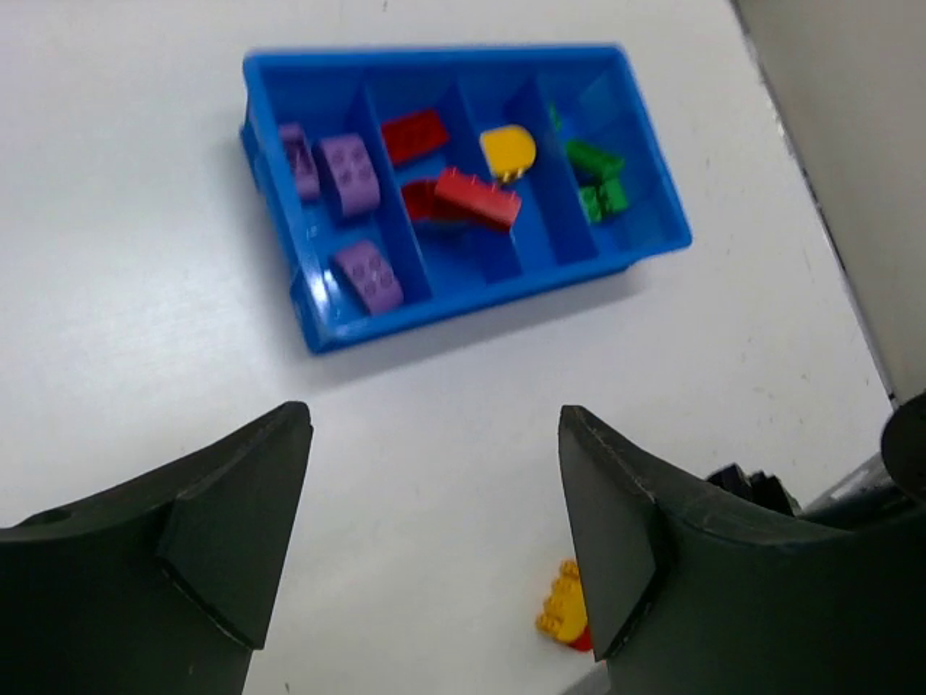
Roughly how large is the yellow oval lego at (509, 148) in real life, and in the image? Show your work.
Actual size ≈ 4.4 cm
Edge pixels: (502, 128), (519, 175)
Apparent size = √((519 - 502)² + (175 - 128)²) = 50 px
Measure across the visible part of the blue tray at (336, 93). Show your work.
Actual size ≈ 19.9 cm
Edge pixels: (428, 49), (498, 303)
Apparent size = √((498 - 428)² + (303 - 49)²) = 263 px
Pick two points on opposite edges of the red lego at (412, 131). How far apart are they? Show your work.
Actual size ≈ 3.3 cm
Edge pixels: (406, 116), (421, 153)
Apparent size = √((421 - 406)² + (153 - 116)²) = 40 px
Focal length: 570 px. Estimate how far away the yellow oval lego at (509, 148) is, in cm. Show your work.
Distance = focal length × actual size / apparent size = 570 × 4.4 / 50 = 50.2 cm
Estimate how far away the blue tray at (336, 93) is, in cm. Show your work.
Distance = focal length × actual size / apparent size = 570 × 19.9 / 263 = 43.1 cm
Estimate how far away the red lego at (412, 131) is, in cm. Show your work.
Distance = focal length × actual size / apparent size = 570 × 3.3 / 40 = 47.0 cm
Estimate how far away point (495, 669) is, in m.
0.445
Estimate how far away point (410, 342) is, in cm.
46.7
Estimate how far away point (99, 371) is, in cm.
37.1
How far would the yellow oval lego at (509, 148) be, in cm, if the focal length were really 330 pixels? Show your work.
Distance = focal length × actual size / apparent size = 330 × 4.4 / 50 = 29.0 cm
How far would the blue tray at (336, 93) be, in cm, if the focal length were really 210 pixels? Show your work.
Distance = focal length × actual size / apparent size = 210 × 19.9 / 263 = 15.9 cm
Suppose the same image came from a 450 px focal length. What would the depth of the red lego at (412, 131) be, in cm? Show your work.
Distance = focal length × actual size / apparent size = 450 × 3.3 / 40 = 37.1 cm
